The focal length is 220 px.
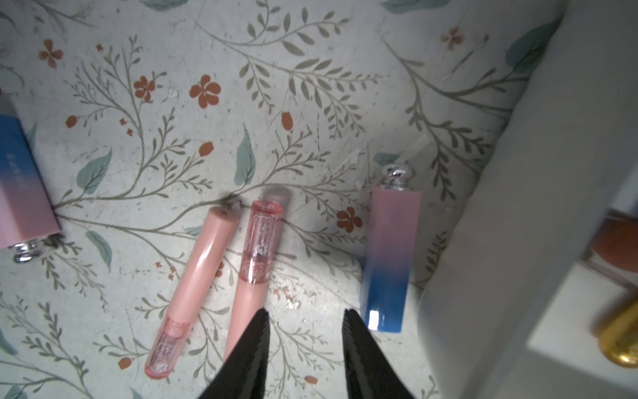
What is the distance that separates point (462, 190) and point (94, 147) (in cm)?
21.7

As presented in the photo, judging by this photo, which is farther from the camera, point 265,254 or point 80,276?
point 80,276

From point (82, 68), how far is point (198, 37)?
7.2 centimetres

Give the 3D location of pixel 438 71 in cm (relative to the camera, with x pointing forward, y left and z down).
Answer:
(11.9, -6.9, -6.1)

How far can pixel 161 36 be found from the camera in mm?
124

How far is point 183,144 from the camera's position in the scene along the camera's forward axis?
0.13 meters

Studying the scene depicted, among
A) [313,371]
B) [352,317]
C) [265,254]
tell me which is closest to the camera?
[352,317]

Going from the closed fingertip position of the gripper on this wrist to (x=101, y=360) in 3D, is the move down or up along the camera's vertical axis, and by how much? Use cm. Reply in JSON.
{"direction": "down", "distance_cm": 5.5}

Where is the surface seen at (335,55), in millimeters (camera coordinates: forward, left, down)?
(120, -14, -70)

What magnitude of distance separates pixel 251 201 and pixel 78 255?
11.9 centimetres

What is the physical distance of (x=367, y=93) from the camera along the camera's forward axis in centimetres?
12.2

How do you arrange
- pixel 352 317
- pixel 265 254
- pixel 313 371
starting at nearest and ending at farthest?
pixel 352 317
pixel 265 254
pixel 313 371

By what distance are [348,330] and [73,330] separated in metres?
0.19

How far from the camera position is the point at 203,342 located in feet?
0.48

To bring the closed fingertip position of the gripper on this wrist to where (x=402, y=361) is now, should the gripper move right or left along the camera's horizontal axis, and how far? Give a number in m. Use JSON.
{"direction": "right", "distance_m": 0.058}

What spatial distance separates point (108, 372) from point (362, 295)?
0.18 meters

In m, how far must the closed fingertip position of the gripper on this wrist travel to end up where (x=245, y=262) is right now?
0.05

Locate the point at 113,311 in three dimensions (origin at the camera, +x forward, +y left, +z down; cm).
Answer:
(14.7, 12.9, 7.1)

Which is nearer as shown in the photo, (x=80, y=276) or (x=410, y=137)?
(x=410, y=137)

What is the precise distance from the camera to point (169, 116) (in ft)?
0.42

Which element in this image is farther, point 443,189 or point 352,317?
point 443,189

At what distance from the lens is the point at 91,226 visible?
0.462ft

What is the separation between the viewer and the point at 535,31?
0.374ft

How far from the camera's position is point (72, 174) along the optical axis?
0.450 ft

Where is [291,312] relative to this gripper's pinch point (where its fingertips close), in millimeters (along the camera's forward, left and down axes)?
(45, 12, 18)

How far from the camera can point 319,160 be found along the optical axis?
128mm

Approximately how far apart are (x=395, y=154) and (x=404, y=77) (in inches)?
1.48
